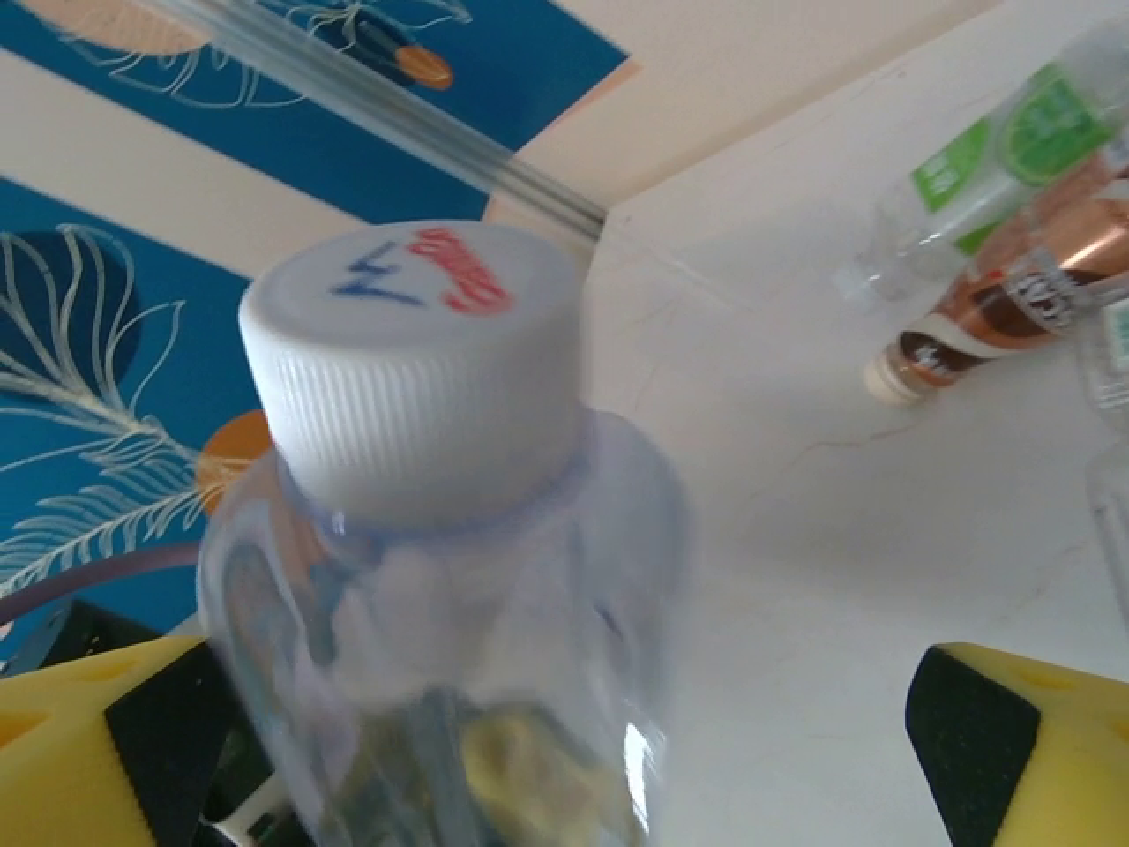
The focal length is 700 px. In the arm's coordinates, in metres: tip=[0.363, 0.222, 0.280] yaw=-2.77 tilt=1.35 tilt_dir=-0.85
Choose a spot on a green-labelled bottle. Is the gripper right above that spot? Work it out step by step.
Green-labelled bottle: at (1031, 131)
Where the gripper would land: right of the picture
Error right in the picture ≈ 0.066 m, ignoring height (the point only appears left of the landing spot because of the viewpoint)
Error up in the picture ≈ 0.264 m
Picture right, in the arm's axes = (cos(yaw), sin(yaw)) = (cos(-2.77), sin(-2.77)) = (-0.932, -0.363)
Picture up, in the arm's axes = (-sin(yaw), cos(yaw)) = (0.363, -0.932)
Move = error right * picture right + error up * picture up = 0.066 * (-0.932, -0.363) + 0.264 * (0.363, -0.932) = (0.034, -0.270) m
Goal = tip + move = (0.363, 0.222) + (0.034, -0.270) = (0.397, -0.048) m
Length of the move = sqrt(0.034^2 + (-0.270)^2) = 0.272 m
Lined up (within 0.02 m)? 0.272 >= 0.02, so no
